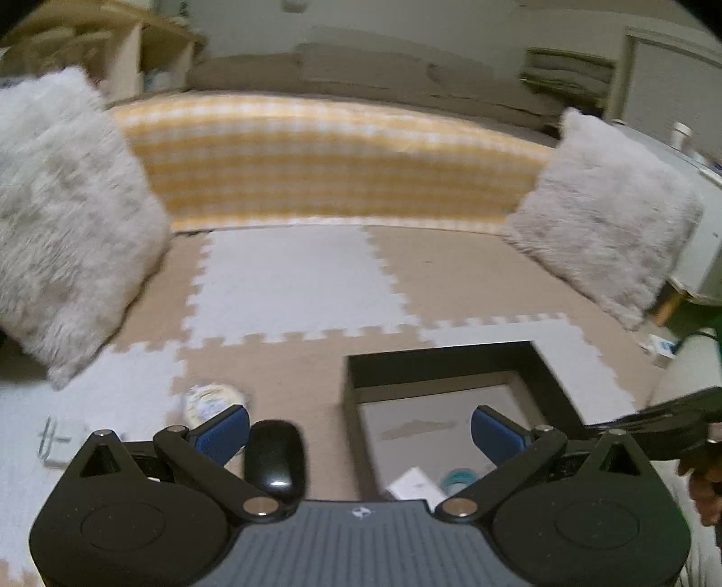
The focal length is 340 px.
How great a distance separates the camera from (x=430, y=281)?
0.506 metres

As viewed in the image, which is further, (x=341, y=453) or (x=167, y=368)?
(x=167, y=368)

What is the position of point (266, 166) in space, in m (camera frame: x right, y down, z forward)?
(-0.154, -0.266, 0.493)

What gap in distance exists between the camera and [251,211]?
22.21 inches

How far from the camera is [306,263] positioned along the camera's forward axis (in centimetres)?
50.2

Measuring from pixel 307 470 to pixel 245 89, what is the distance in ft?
5.105

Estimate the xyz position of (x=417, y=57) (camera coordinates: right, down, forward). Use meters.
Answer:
(0.342, -1.629, 1.512)

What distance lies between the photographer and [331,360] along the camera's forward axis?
1.185 feet

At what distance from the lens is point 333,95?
1.276 metres

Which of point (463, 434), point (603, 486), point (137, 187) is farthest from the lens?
point (137, 187)

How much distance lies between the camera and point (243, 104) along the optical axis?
418mm

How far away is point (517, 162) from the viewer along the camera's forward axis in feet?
1.860

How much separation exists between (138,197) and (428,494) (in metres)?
0.493

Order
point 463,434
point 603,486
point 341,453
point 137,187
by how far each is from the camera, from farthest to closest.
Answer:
point 137,187, point 463,434, point 341,453, point 603,486

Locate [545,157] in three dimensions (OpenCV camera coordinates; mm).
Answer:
(398, -369, 575)

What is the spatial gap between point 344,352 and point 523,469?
1.009 ft

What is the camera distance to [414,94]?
1354 mm

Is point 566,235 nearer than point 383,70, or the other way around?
point 566,235

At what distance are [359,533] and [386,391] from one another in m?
0.265

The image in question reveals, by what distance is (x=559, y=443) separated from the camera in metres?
0.081

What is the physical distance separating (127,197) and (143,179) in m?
0.068

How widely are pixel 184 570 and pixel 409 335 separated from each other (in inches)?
15.01

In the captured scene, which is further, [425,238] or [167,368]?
[425,238]
